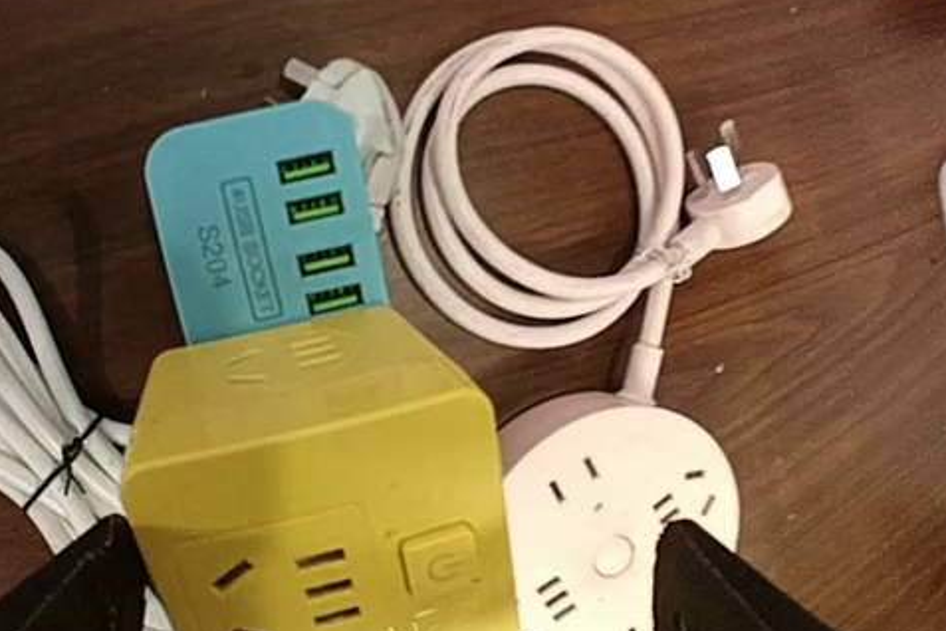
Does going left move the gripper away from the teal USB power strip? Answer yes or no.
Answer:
no
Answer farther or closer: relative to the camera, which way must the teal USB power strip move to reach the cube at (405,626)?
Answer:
closer
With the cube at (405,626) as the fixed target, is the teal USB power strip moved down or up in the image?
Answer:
down
